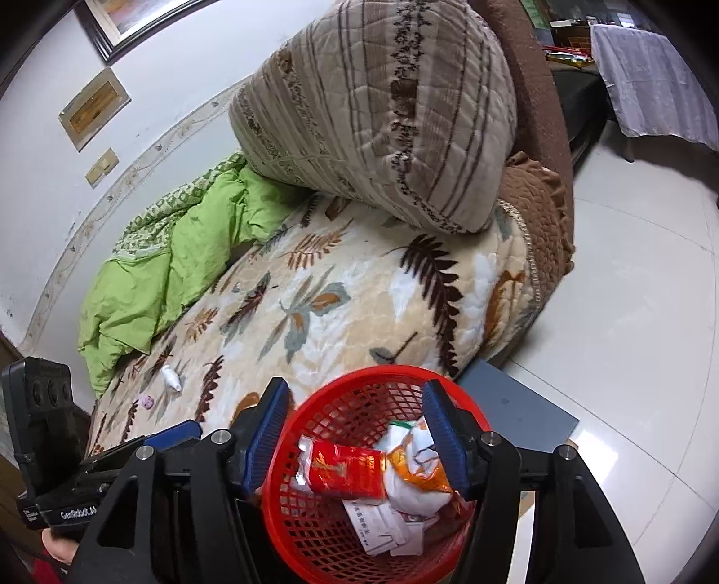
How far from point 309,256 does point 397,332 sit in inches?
11.49

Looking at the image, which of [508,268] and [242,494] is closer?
[242,494]

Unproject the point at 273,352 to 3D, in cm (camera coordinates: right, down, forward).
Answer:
(-10.9, 5.7, 35.8)

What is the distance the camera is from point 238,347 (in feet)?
1.377

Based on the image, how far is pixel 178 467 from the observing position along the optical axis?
62 mm

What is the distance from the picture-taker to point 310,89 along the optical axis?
0.295m

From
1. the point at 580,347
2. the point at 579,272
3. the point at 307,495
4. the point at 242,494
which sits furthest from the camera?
the point at 579,272

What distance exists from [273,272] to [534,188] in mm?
512

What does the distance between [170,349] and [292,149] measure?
0.584 metres

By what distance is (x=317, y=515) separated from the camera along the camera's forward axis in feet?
0.739

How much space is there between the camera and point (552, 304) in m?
0.626

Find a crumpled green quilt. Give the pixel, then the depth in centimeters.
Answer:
[180,261], 74.8 centimeters

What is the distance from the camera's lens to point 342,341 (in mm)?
315

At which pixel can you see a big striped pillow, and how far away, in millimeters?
[382,112], 226 millimeters

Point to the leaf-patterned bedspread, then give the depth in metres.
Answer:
(342,315), 0.342 metres

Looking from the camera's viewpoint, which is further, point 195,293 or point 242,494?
point 195,293

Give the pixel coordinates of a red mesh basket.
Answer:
[324, 539]

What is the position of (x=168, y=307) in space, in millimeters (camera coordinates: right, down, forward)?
(-601, -9, 747)

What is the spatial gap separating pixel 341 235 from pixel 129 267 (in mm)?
766

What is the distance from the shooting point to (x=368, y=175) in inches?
12.94

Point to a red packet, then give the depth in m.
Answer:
(346, 470), 0.231 m

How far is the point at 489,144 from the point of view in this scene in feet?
0.713

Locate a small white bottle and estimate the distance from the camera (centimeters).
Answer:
(171, 378), 46.0 centimeters
